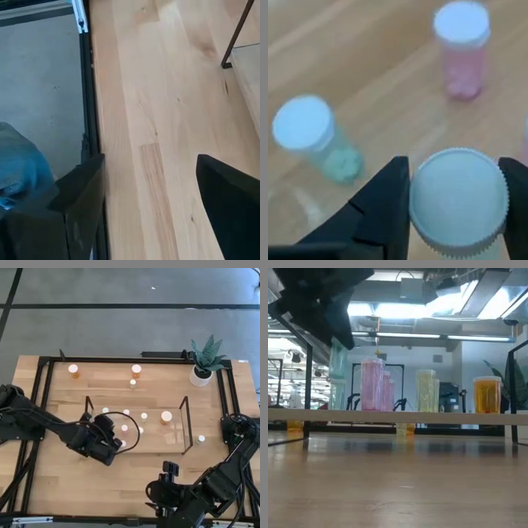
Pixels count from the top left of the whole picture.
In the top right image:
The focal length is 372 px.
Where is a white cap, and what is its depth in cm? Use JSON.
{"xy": [459, 199], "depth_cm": 9.5}
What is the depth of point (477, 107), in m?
0.227
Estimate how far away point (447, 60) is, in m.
0.197
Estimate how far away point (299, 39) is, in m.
0.324
